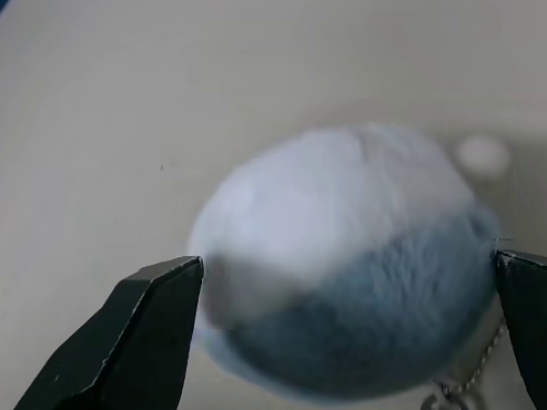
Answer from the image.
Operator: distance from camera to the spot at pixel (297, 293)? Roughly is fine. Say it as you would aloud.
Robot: Eighty-seven millimetres
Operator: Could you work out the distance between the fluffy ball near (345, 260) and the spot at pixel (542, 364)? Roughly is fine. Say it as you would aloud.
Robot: Forty-two millimetres
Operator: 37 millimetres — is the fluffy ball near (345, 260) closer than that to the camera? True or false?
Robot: False
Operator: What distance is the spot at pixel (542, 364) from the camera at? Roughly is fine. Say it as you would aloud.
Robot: Seventy-eight millimetres
